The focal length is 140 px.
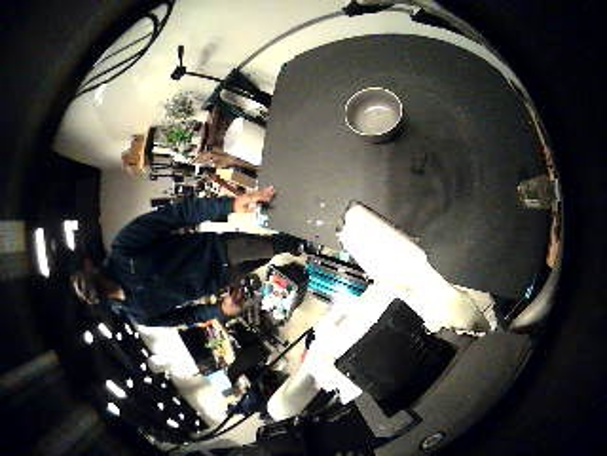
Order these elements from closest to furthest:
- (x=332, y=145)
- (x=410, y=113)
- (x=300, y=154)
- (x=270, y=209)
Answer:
(x=410, y=113) < (x=332, y=145) < (x=300, y=154) < (x=270, y=209)

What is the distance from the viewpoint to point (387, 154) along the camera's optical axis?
0.317 metres

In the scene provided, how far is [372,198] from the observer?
0.354 metres

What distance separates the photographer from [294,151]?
0.499 meters

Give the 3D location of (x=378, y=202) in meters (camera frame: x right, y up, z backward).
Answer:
(0.193, 0.057, -0.345)

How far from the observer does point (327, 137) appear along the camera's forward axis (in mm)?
418

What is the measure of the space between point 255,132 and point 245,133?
0.078 metres

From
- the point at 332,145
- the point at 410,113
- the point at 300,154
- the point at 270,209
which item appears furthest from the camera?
the point at 270,209

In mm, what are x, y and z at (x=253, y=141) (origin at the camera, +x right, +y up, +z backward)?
(-340, 580, -913)

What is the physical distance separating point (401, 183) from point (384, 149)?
10.0 cm

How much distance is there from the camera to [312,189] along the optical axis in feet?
1.523

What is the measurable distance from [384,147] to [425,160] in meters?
0.111

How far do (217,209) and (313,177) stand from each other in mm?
398

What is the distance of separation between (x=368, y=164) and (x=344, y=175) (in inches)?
2.97

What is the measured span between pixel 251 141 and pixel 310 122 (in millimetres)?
630

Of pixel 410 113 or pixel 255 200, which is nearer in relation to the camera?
pixel 410 113

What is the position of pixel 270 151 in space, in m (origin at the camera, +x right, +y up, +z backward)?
(-0.135, 0.313, -0.577)

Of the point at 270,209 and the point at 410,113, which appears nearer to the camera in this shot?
the point at 410,113

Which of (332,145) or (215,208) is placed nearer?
(332,145)

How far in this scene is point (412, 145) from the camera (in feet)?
0.905

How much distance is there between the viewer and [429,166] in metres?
0.259

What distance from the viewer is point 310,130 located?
45.3 cm

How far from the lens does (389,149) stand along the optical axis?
0.312 meters
